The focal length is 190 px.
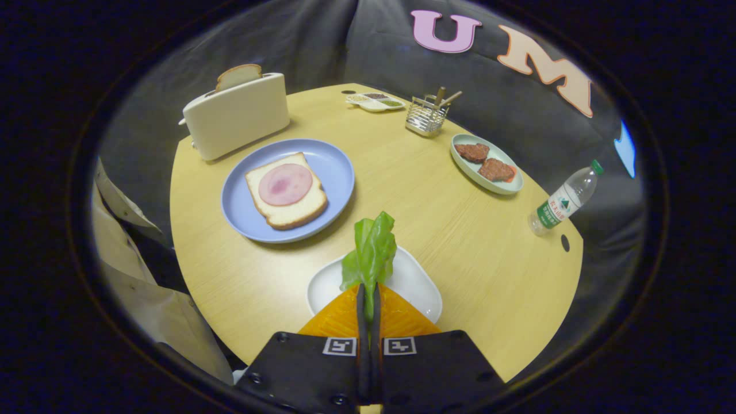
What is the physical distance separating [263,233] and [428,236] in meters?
0.232

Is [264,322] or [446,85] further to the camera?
[446,85]

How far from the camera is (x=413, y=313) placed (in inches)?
3.75

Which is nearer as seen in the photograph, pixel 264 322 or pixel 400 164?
pixel 264 322

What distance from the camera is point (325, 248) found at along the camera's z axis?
234 millimetres

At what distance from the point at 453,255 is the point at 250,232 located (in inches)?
11.25

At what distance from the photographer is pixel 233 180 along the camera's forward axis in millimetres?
239

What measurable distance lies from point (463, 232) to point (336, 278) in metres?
0.209

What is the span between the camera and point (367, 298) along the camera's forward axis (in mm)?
118

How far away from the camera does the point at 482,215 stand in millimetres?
303

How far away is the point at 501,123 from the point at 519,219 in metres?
0.421

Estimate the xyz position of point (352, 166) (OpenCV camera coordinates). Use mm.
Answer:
(-32, -82, 274)

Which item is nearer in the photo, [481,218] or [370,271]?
[370,271]

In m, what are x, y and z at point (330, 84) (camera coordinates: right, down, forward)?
(-0.226, -0.784, 0.743)

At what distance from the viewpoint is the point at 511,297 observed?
21.8 cm

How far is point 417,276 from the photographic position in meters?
0.215

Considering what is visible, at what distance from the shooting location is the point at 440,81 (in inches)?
19.94
